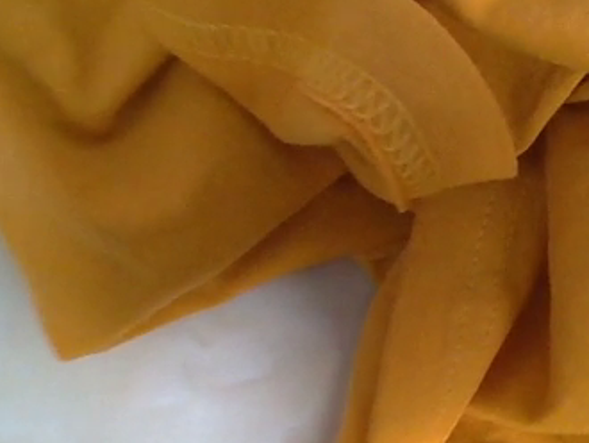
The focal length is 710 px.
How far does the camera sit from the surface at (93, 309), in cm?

15.0

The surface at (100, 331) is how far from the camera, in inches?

5.9

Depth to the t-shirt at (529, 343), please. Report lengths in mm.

142

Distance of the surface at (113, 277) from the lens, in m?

0.149

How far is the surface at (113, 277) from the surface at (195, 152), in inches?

1.2

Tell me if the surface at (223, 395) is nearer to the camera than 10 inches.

yes

